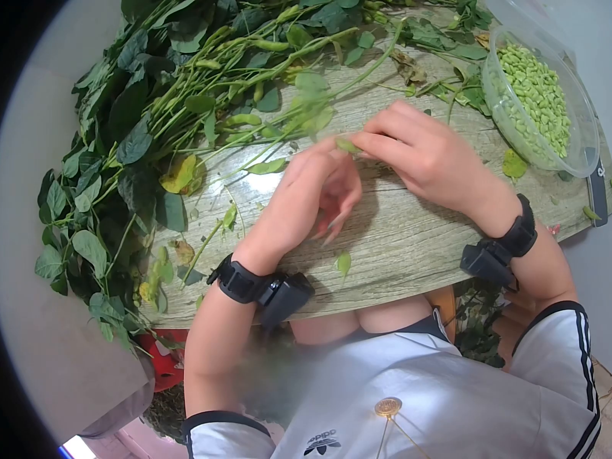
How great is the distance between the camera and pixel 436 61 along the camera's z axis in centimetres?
22.7

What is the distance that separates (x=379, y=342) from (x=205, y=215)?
36.2 centimetres

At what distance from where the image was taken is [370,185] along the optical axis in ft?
0.816

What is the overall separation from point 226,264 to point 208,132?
0.556 feet

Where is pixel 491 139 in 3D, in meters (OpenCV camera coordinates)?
(0.232, -0.119, 0.215)

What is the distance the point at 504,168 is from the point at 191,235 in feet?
1.389

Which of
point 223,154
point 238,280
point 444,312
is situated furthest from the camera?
point 444,312

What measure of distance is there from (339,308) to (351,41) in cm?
34.4

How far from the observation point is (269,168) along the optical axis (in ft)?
0.880

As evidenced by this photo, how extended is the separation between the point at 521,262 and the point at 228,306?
1.057 feet

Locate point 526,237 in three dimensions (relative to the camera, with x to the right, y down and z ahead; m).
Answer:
(0.216, 0.009, 0.156)

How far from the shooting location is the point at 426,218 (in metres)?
0.237

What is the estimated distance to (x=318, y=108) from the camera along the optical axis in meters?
0.253

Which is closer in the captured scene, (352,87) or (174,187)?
(352,87)

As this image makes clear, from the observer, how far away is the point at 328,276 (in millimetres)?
260

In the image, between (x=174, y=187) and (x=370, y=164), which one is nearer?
(x=370, y=164)

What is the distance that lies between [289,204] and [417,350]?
364 mm

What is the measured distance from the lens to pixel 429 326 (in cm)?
42.6

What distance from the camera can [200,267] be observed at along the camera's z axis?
0.294 meters

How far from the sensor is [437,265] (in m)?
0.234

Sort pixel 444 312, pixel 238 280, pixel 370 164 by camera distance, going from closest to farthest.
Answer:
pixel 238 280 < pixel 370 164 < pixel 444 312

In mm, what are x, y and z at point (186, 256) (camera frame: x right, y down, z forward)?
(-169, 36, 296)
